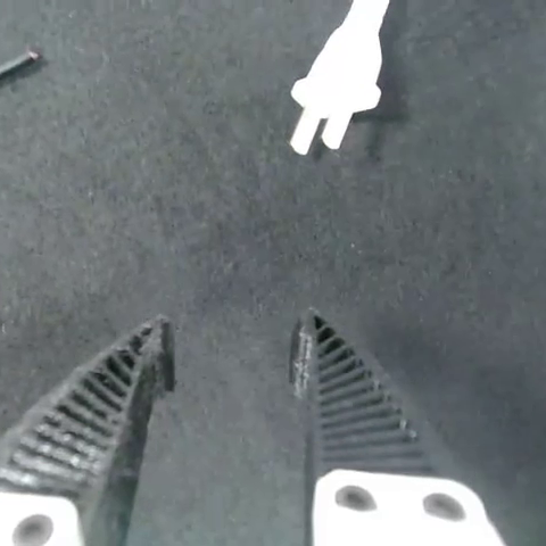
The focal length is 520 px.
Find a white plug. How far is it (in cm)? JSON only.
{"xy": [338, 88], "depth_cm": 13.8}
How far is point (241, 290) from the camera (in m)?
0.152
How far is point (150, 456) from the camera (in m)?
0.155
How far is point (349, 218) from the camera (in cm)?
14.8
